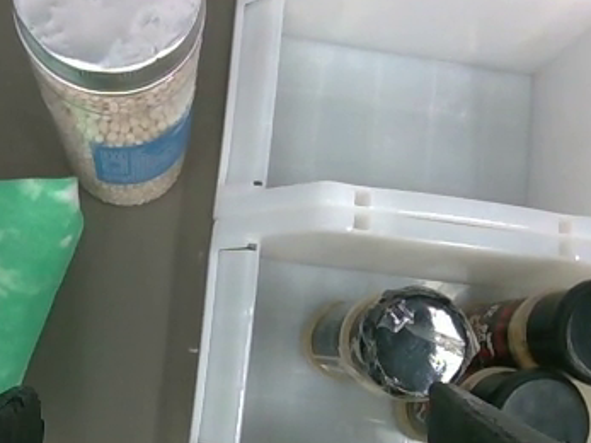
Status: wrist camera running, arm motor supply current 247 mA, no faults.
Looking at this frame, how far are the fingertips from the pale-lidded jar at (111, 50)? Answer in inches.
4.4 inches

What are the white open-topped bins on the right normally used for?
They are normally used for storing and sorting items.

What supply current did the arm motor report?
The arm motor reported a supply current of 247 mA.

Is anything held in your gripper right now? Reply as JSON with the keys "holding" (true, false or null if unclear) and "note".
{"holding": null, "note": "Only dark gripper tips show at the bottom corners, and no object is clearly seen between them."}

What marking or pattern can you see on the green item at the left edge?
It has pale, whitish patches scattered over the green.

